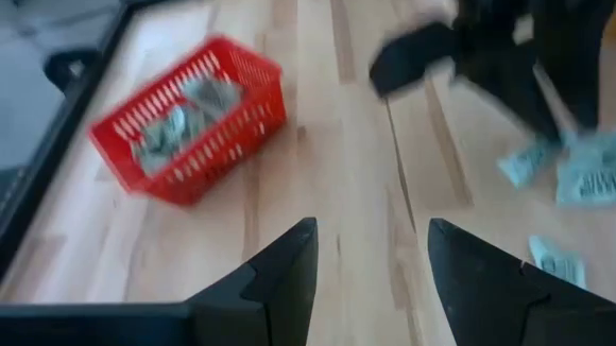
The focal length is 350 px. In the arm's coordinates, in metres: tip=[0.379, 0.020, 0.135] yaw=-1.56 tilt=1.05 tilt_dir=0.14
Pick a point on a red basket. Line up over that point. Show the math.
Red basket: at (223, 59)
Going straight down, the gripper lands at: (409, 335)
Gap right in the image ≈ -0.150 m
Gap up in the image ≈ 0.255 m
Image right, in the arm's axes = (cos(yaw), sin(yaw)) = (cos(-1.56), sin(-1.56)) = (0.011, -1.000)
Image up, in the arm's axes = (-sin(yaw), cos(yaw)) = (1.000, 0.011)
Move = gap right * image right + gap up * image up = -0.150 * (0.011, -1.000) + 0.255 * (1.000, 0.011) = (0.253, 0.153) m
Target = tip + move = (0.379, 0.020) + (0.253, 0.153) = (0.632, 0.173) m
Length of the move = sqrt(0.253^2 + 0.153^2) = 0.296 m
Lined up already (within 0.02 m)? 0.296 >= 0.02, so no
